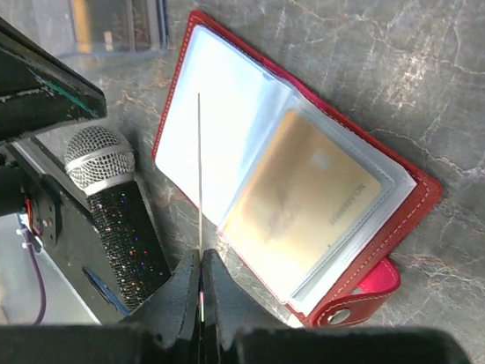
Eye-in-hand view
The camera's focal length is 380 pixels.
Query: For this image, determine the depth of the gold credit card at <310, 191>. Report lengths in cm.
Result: 18 cm.
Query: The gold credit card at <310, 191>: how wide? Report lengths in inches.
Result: 2 in.
